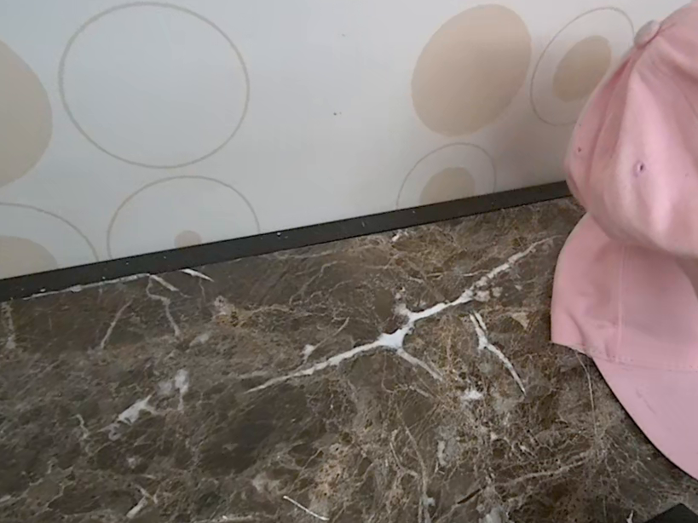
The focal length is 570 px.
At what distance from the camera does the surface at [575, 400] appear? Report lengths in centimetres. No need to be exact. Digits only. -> 38
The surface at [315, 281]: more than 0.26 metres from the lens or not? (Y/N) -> Y
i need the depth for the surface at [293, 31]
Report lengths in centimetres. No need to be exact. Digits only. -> 39
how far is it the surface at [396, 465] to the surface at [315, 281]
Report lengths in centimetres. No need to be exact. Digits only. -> 14
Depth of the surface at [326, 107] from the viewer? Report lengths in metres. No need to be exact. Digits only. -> 0.44
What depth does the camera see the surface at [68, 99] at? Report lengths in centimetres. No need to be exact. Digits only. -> 38
